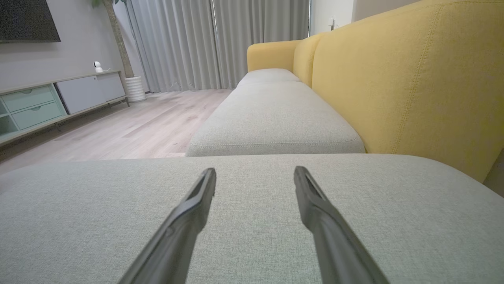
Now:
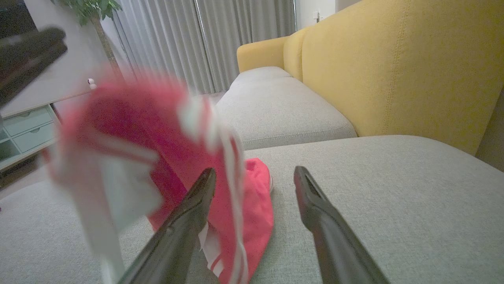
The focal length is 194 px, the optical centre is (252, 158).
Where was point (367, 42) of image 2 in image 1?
[387, 56]
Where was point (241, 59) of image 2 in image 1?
[251, 58]
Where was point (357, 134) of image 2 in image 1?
[366, 149]
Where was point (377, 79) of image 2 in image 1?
[393, 95]
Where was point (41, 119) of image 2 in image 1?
[43, 98]
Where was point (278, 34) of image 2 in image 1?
[290, 38]
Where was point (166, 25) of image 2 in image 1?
[179, 16]
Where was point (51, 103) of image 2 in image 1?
[54, 82]
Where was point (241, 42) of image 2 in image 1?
[252, 42]
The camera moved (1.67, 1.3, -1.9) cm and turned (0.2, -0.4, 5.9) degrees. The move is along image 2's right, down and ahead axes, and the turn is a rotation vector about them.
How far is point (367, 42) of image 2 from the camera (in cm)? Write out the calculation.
In image 1: (387, 56)
Lens distortion: small
Without the rotation = (387, 56) rotated by (-0.2, 0.4, -5.9) degrees = (378, 43)
Shift in x = 378 - 367 = 11 px
Pixels from centre = 378 - 252 = 126 px
Depth = (focal length * move right - pixels from centre * move ahead) / shift = (194 * 1.67 - 126 * (-1.9)) / 11 = (323.98 - (-239.4)) / 11 = 563.38 / 11 = 51.2 cm
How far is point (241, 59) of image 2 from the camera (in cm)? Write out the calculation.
In image 1: (251, 58)
Lens distortion: small
Without the rotation = (251, 58) rotated by (-0.2, 0.4, -5.9) degrees = (242, 59)
Shift in x = 242 - 241 = 1 px, too small to triangulate
Estimated depth: about 261.5 cm
